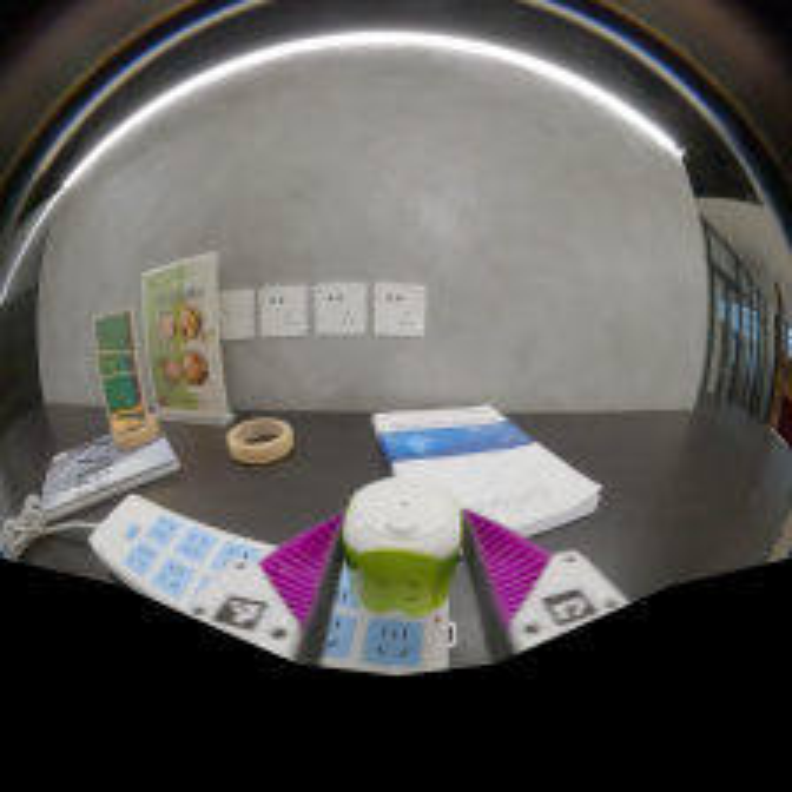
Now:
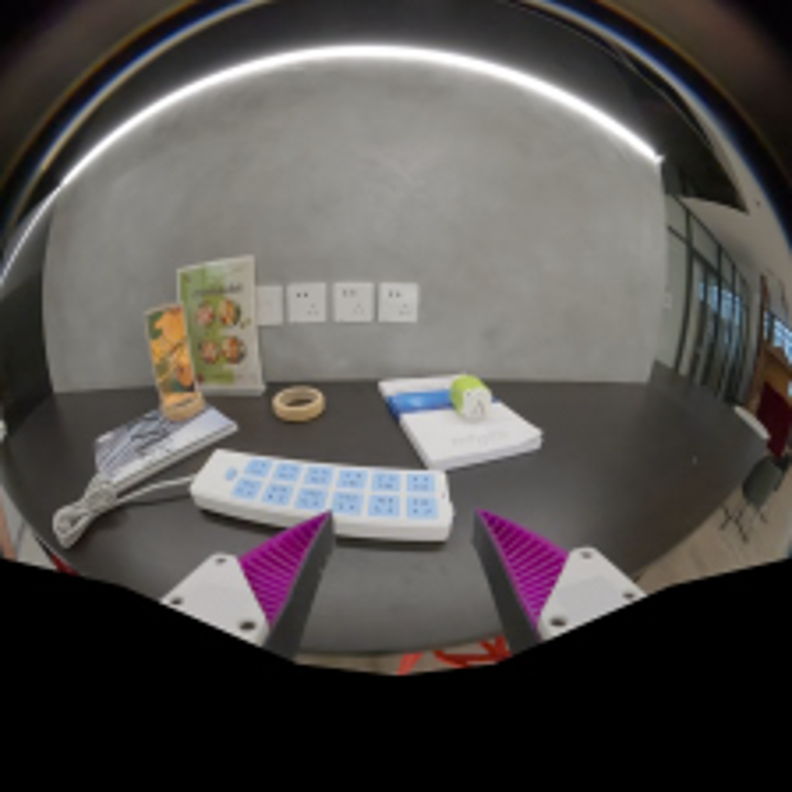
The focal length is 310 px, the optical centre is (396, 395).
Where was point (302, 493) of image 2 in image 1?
[203, 582]
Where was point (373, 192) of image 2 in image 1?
[366, 174]
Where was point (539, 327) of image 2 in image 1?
[580, 343]
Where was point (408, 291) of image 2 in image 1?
[412, 295]
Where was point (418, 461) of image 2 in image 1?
hidden
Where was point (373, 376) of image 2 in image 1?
[367, 407]
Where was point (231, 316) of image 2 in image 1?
[192, 326]
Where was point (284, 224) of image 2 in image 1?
[259, 216]
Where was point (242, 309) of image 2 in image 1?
[203, 318]
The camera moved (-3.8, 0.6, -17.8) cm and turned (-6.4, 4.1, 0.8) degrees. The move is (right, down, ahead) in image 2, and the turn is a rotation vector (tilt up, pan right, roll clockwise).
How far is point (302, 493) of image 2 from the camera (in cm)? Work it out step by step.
Match in image 1: (203, 582)
Lens distortion: too large to triangulate
Estimated depth ≈ 34.0 cm
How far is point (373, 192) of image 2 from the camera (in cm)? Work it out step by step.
Match in image 1: (366, 174)
Lens distortion: too large to triangulate
Estimated depth ≈ 56.6 cm
